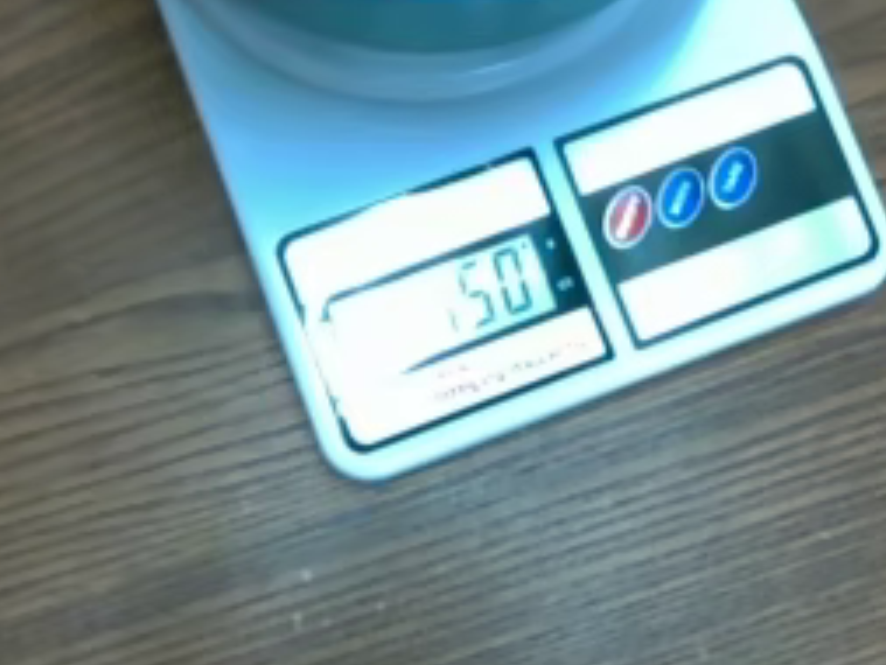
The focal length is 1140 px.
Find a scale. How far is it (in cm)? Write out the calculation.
Position in the image: (548, 215)
Endpoints: (235, 206), (793, 1)
Apparent span = sqrt((793 - 235)^2 + (206 - 1)^2) = 594 px
True span: about 15.1 cm
Distance from the camera = focal length * true span / apparent span = 1140 * 15.1 / 594 = 29.0 cm
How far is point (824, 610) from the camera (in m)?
0.278
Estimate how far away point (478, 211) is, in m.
0.280
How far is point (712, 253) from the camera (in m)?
0.282
